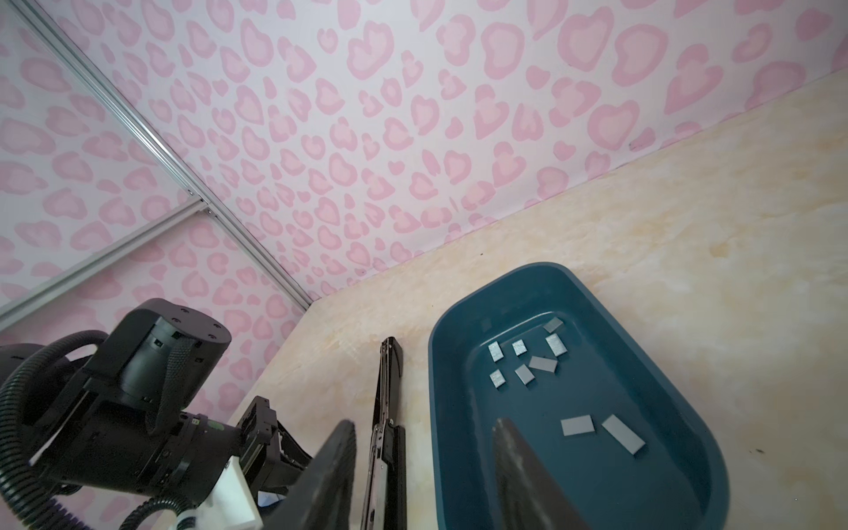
Q1. What's the distance between the gripper's fingertips and the teal tray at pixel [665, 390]?
A1. 16.1cm.

Q2. Robot self-check: advance 10cm in gripper direction; still short of the staples? (yes/no)
A2. Yes.

Q3. hmm, the staples... left of my hand or right?
A3. Right.

